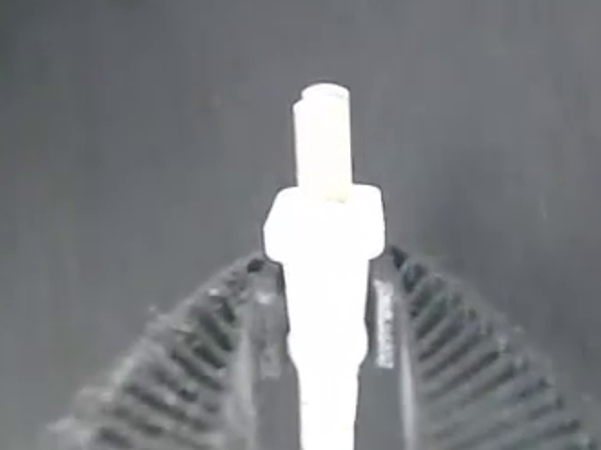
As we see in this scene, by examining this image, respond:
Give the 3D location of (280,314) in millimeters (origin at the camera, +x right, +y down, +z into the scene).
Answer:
(-3, 13, 119)

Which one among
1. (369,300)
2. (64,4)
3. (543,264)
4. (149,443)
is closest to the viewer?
(149,443)

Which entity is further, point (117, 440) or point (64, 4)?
point (64, 4)

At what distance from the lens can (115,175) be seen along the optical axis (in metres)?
0.17

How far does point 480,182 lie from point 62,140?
0.09 meters

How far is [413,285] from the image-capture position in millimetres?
117

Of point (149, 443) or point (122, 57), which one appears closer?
point (149, 443)

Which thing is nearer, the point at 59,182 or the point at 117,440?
the point at 117,440

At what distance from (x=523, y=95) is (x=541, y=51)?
1.0cm

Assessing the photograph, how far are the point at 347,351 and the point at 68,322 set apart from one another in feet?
0.27

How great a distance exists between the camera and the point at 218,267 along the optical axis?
0.599 feet

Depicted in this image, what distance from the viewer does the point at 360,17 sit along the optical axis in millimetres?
170

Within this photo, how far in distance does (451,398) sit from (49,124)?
10.9 centimetres

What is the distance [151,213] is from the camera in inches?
7.01

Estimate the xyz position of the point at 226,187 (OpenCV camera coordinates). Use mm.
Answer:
(-16, -8, 178)

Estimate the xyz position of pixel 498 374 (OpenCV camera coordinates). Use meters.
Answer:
(0.023, 0.018, 0.098)

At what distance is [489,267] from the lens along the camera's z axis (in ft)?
0.62

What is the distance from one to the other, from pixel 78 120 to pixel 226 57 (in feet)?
0.10

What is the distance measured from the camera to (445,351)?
0.337ft

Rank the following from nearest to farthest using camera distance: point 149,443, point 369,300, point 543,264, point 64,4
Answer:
point 149,443, point 369,300, point 64,4, point 543,264

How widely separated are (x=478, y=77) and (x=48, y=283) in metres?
0.10

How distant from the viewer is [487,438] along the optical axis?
89mm

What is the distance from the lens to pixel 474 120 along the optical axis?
17.8 centimetres
